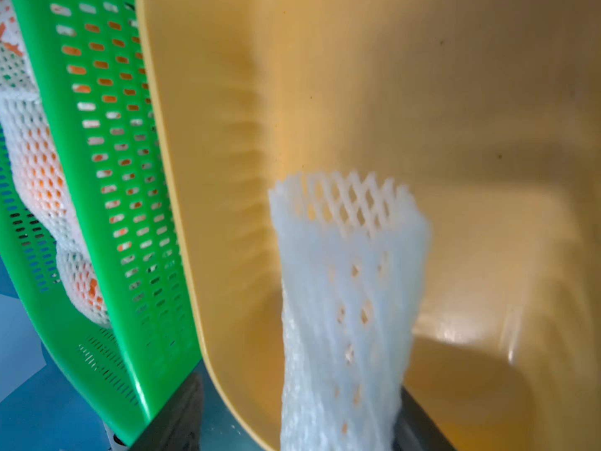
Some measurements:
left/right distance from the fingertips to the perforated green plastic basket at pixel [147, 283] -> 7.1 cm to the left
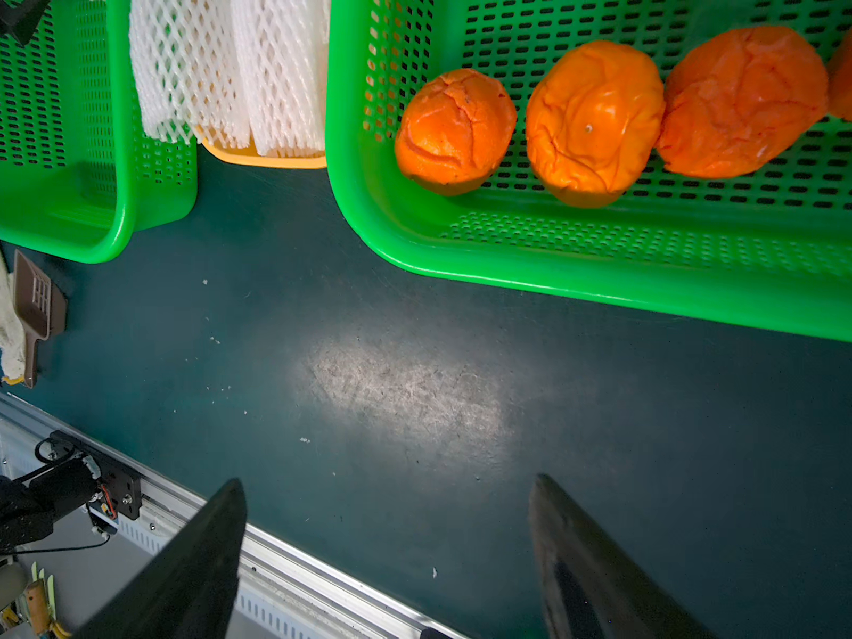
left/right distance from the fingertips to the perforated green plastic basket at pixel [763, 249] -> 19.2 cm to the right
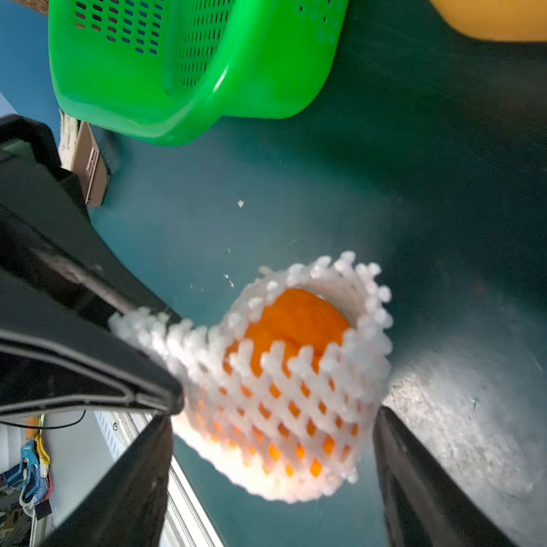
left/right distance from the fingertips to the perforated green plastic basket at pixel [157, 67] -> 11.1 cm to the left
